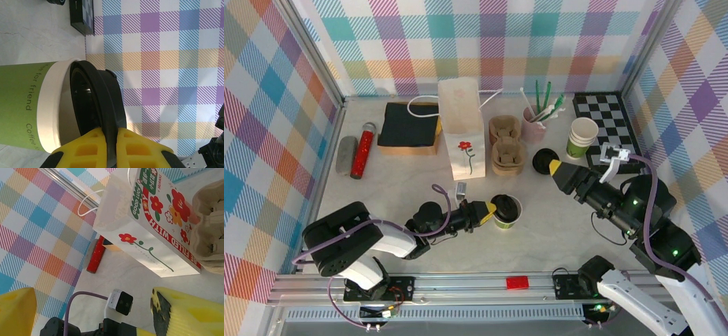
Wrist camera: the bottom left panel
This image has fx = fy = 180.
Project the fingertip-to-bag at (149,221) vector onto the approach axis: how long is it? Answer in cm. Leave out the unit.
27.5

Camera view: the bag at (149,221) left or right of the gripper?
right

